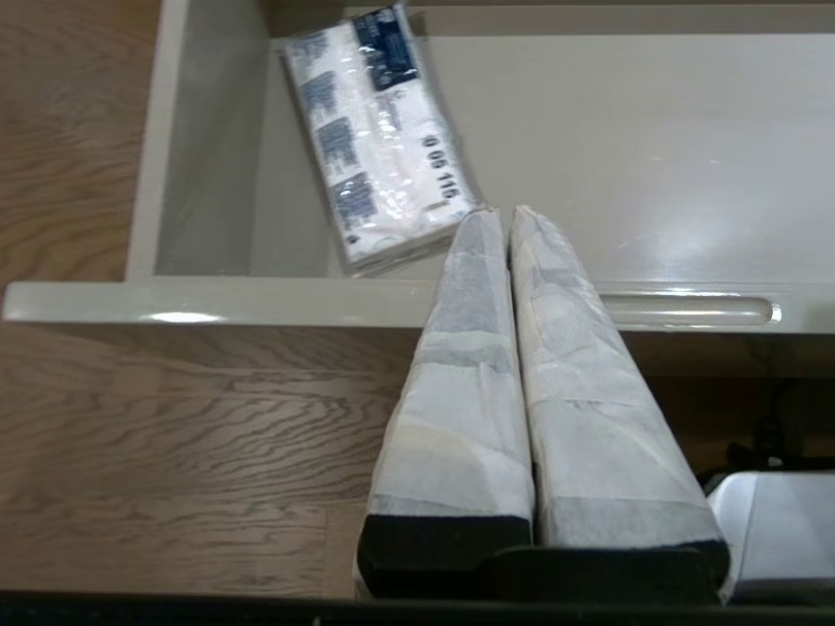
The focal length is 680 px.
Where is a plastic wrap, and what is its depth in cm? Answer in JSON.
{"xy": [399, 189], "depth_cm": 48.7}
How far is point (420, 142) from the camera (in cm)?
49.9
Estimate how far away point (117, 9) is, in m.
1.057
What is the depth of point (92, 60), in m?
1.035
